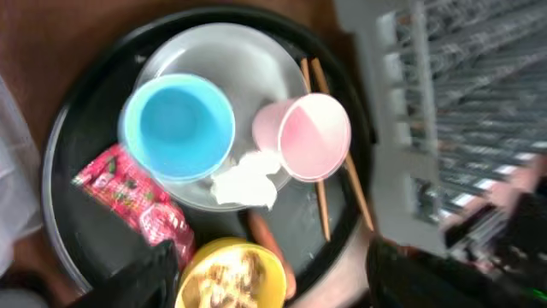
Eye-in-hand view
end effector tip to the plate seen at 255,63 distance	24 cm
end effector tip to the blue cup seen at 178,127 distance	19 cm
end effector tip to the yellow bowl seen at 228,275 distance	24 cm
